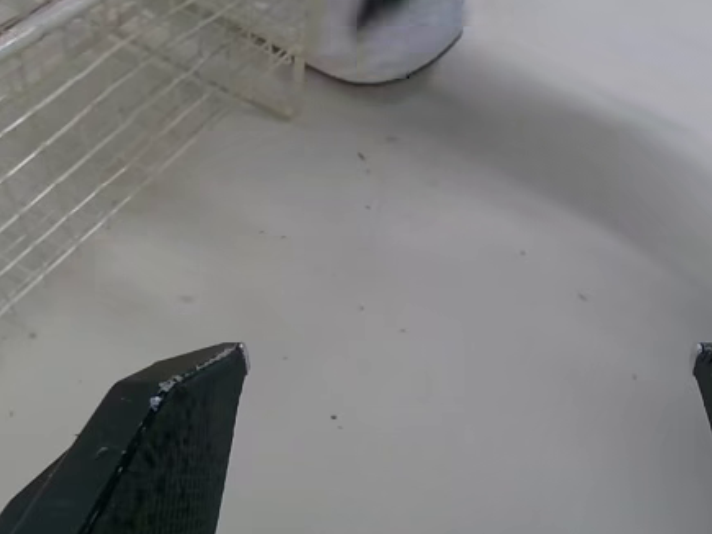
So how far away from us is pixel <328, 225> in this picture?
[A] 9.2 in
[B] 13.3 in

A

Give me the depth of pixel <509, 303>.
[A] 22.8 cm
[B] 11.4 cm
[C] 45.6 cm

A

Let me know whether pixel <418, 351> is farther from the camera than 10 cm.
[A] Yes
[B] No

A

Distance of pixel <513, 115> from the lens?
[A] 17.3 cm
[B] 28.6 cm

B

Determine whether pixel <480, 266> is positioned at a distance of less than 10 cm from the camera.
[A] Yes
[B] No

B

